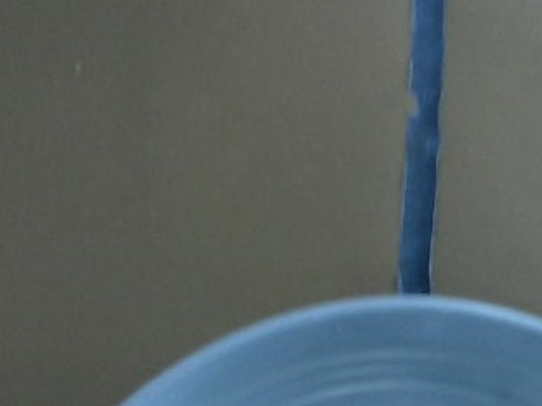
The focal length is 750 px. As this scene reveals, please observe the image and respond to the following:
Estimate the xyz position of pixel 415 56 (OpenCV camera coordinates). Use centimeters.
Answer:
(4.2, -4.3, 21.6)

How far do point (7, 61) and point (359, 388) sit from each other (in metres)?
0.136

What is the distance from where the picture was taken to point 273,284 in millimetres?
208

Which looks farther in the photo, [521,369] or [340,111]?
[340,111]

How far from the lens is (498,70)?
21.3 cm

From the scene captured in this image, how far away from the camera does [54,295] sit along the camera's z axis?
8.33 inches

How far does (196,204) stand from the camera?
0.700 ft

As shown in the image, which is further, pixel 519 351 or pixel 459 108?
pixel 459 108

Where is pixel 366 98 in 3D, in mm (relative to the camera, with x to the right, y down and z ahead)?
(27, -30, 215)

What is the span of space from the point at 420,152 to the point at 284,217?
1.67 inches

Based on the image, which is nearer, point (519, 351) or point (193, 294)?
point (519, 351)

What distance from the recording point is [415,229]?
8.16 inches

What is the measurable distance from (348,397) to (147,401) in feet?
0.169

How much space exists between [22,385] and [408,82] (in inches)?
5.30

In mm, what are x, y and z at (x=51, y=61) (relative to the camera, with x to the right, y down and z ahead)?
(-62, -40, 224)

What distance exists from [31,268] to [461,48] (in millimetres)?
135

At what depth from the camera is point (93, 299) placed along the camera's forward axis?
0.691 ft

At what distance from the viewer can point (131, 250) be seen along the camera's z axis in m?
0.212

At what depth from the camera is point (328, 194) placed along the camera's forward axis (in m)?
0.211

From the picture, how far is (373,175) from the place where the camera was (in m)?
0.211

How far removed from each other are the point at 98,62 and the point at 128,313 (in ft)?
0.237
